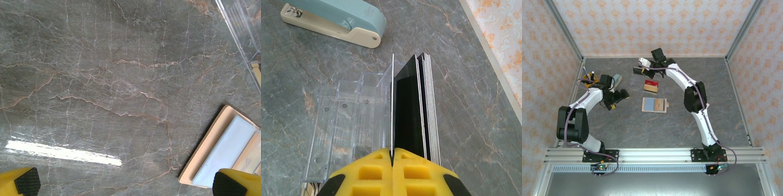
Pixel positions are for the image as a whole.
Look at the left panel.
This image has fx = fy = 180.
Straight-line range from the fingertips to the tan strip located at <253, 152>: 0.241 m.
